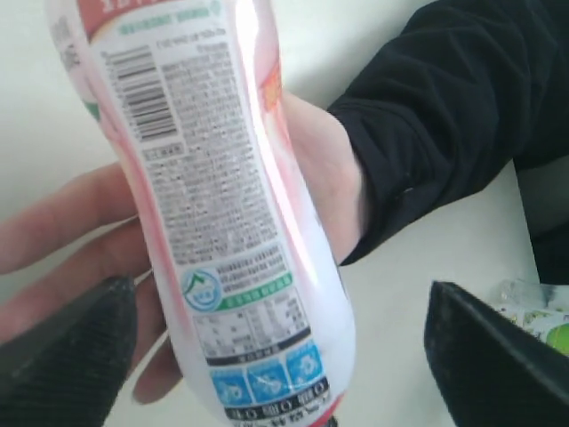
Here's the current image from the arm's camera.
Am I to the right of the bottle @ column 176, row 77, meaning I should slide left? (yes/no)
yes
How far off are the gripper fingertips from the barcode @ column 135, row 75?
7.1 centimeters.
